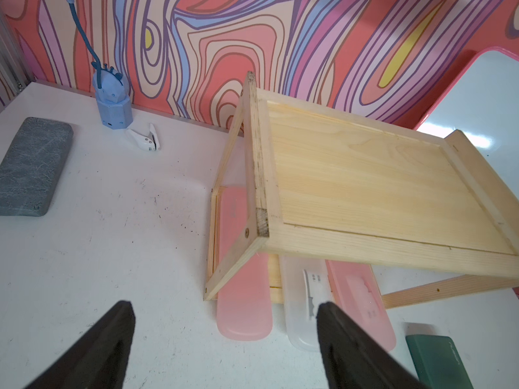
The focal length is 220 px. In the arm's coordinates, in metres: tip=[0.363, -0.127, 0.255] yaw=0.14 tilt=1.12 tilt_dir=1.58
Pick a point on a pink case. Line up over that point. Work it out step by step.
Pink case: at (244, 303)
Going straight down, the gripper lands at: (180, 346)
Gap right in the picture ~ 0.078 m
Gap up in the picture ~ 0.046 m
Picture right, in the arm's axes = (cos(yaw), sin(yaw)) = (cos(0.14), sin(0.14)) = (0.990, 0.140)
Picture up, in the arm's axes = (-sin(yaw), cos(yaw)) = (-0.140, 0.990)
Move = gap right * picture right + gap up * picture up = 0.078 * (0.990, 0.140) + 0.046 * (-0.140, 0.990) = (0.071, 0.056) m
Goal = tip + move = (0.363, -0.127) + (0.071, 0.056) = (0.434, -0.071) m
Distance to move = sqrt(0.071**2 + 0.056**2) = 0.090 m
Lined up to begin with (within 0.02 m)? 0.090 >= 0.02, so no
